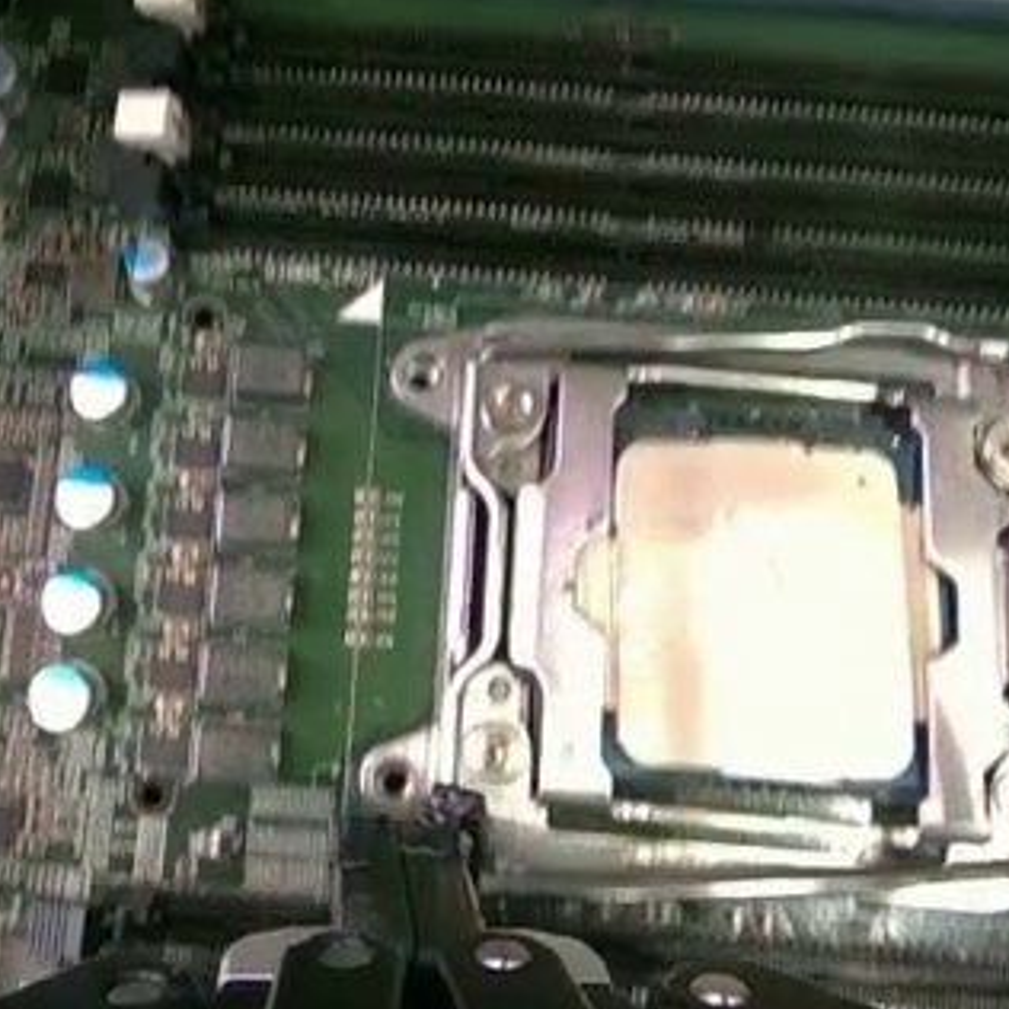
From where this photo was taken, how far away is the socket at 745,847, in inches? 6.5 inches
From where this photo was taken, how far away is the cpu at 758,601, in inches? 6.6 inches
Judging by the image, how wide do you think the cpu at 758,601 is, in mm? 48 millimeters
